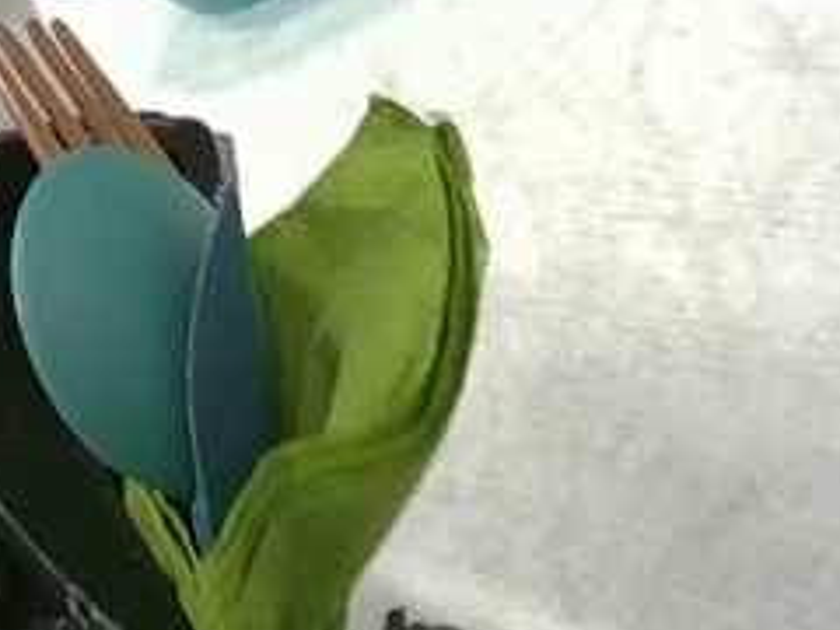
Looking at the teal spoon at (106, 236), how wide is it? 20mm
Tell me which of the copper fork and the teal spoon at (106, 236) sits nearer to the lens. The teal spoon
